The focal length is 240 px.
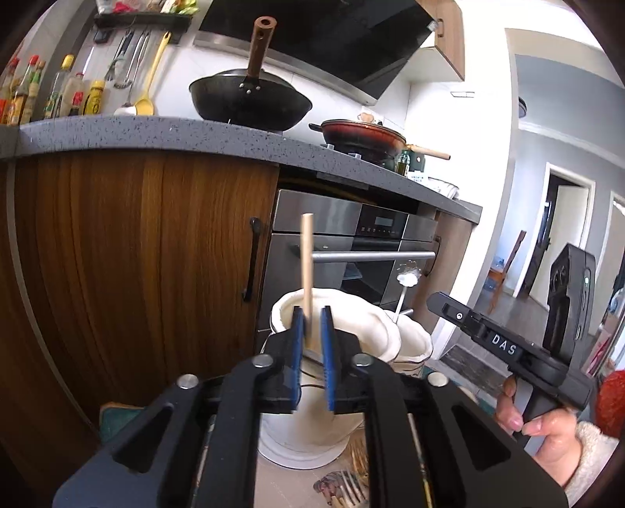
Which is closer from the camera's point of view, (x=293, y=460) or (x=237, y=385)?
(x=237, y=385)

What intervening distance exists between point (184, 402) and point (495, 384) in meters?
1.67

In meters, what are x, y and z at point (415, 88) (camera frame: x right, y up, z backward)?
(0.673, 1.065, -1.138)

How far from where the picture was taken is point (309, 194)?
426 mm

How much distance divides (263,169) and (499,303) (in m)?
3.08

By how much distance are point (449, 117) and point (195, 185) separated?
1.34 metres

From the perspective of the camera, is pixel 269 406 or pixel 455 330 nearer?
pixel 269 406

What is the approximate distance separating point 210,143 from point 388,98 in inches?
50.20

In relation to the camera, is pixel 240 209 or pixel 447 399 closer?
pixel 447 399

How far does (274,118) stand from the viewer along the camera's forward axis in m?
0.56

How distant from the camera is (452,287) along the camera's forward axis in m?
1.09

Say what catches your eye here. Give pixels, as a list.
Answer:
- chopstick (306, 270)

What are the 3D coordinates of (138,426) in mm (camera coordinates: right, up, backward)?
(-48, -48, -41)

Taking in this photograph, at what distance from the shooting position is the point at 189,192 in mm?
311

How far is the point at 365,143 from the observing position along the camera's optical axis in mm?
724

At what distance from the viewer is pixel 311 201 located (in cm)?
43.5

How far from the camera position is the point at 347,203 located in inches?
19.13

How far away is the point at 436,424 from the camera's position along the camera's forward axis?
0.05 meters
